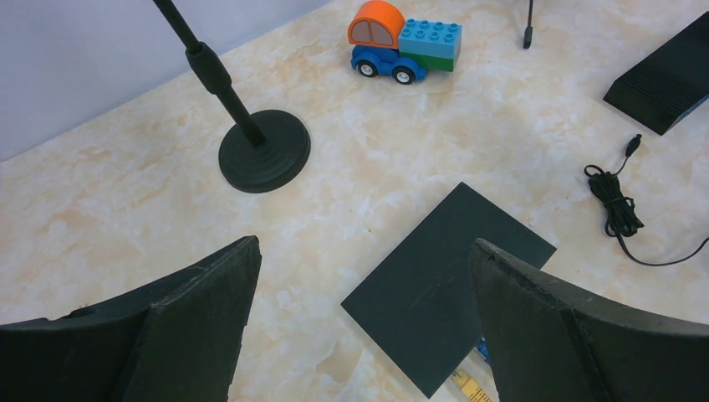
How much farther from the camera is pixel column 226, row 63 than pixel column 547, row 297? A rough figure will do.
17 inches
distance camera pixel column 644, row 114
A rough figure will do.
14 inches
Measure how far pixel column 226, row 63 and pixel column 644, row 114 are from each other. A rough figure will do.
20 inches
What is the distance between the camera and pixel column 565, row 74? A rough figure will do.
16 inches
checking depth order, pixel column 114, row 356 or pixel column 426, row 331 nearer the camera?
Pixel column 114, row 356
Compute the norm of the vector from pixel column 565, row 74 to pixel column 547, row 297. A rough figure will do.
16 inches
